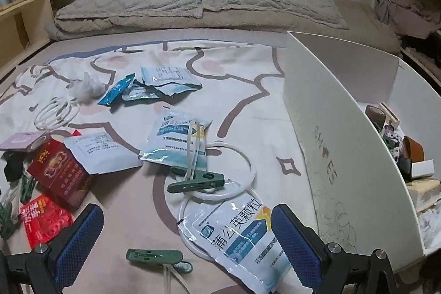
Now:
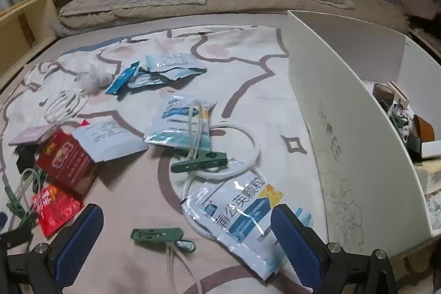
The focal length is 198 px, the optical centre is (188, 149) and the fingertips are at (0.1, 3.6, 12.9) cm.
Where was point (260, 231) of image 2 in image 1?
[257, 253]
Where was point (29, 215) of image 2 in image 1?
[15, 225]
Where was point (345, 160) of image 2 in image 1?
[340, 183]
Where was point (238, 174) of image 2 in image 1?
[235, 195]
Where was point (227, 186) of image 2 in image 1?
[224, 207]
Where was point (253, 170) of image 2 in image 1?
[249, 191]
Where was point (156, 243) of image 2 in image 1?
[153, 264]
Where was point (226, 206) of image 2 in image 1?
[223, 227]
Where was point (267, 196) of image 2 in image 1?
[264, 218]
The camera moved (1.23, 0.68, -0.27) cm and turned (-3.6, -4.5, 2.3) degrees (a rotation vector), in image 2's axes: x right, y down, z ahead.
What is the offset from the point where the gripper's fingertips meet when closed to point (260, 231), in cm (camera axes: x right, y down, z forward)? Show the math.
In image 1: (257, 253)
Lens distortion: too large to triangulate
Depth ≈ 13.2 cm
Right of the camera ≈ 5.4 cm
Down from the camera ≈ 6.1 cm
From the fingertips = (right, down, depth) - fingertips = (5.4, 6.1, 13.2) - (0.1, 3.6, 12.9) = (5.3, 2.5, 0.3) cm
Between the fingers? no
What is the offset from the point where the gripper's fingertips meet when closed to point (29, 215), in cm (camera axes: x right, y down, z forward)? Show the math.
In image 1: (15, 225)
Lens distortion: too large to triangulate
Depth ≈ 16.9 cm
Right of the camera ≈ -18.9 cm
Down from the camera ≈ 7.9 cm
From the fingertips = (right, down, depth) - fingertips = (-18.9, 7.9, 16.9) - (0.1, 3.6, 12.9) = (-19.0, 4.3, 4.0) cm
Between the fingers? no
